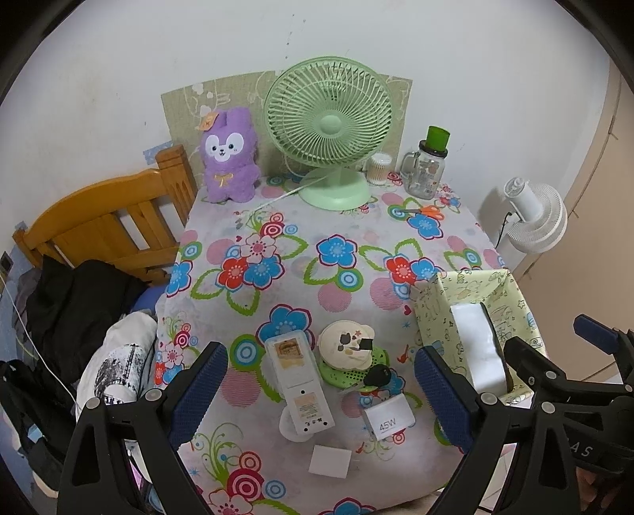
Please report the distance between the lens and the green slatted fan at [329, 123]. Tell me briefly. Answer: The distance from the camera to the green slatted fan at [329, 123] is 32.4 centimeters.
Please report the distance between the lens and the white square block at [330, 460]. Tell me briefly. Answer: The distance from the camera to the white square block at [330, 460] is 23.1 centimeters.
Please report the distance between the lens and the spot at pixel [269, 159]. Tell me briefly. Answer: The distance from the camera to the spot at pixel [269, 159] is 57.6 centimeters.
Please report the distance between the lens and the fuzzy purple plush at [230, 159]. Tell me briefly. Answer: The distance from the camera to the fuzzy purple plush at [230, 159] is 46.0 centimeters.
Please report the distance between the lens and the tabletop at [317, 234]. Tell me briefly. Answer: The distance from the camera to the tabletop at [317, 234] is 48.2 centimeters.
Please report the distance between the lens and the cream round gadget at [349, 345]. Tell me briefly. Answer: The distance from the camera to the cream round gadget at [349, 345] is 33.0 centimeters.
